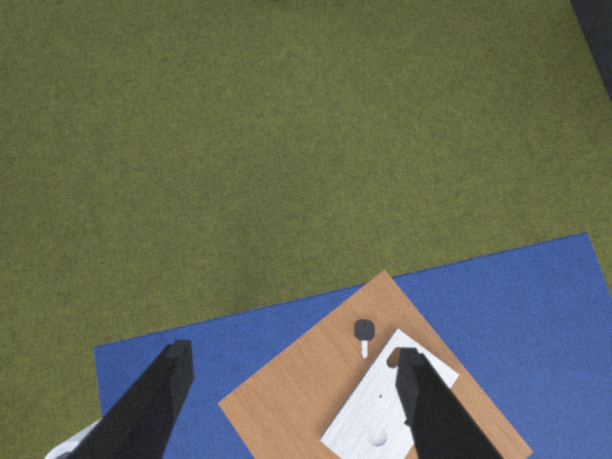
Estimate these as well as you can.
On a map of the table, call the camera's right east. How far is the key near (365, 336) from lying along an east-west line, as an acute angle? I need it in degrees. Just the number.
88
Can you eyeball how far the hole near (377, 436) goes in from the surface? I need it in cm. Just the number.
0.3
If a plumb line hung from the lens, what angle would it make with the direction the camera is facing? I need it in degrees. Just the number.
9
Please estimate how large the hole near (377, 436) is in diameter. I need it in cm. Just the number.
2.5
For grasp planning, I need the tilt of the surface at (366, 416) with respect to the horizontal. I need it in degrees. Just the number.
0
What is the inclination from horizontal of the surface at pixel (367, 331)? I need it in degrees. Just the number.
0
